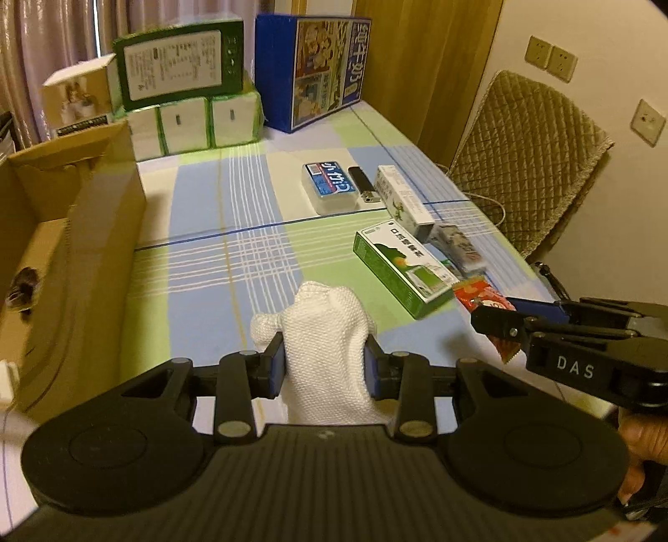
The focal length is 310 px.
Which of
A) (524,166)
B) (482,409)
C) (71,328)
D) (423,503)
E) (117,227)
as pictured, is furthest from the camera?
(524,166)

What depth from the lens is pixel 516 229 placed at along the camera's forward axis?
78.3cm

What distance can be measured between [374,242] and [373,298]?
0.061 metres

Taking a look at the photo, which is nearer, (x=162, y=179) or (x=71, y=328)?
(x=71, y=328)

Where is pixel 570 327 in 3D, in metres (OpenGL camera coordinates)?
(0.123, -0.032, -0.119)

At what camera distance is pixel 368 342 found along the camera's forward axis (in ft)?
0.438

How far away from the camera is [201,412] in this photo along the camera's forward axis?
22.3 centimetres

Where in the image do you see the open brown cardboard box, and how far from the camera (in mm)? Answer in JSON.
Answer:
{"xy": [75, 234], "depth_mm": 180}

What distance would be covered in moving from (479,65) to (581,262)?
693 mm

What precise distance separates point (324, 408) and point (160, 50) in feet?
1.636

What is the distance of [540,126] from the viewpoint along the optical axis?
0.636 meters

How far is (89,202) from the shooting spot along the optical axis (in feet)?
0.669

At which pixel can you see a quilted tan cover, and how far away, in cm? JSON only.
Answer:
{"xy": [526, 167], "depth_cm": 71.1}

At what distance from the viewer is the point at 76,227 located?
18.1cm

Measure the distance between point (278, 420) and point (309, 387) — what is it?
0.129 metres

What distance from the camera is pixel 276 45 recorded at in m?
0.432

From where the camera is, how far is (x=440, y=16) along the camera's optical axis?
0.612 meters

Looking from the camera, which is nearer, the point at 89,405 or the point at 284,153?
the point at 89,405

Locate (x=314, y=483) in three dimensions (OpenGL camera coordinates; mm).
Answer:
(-2, -39, -46)
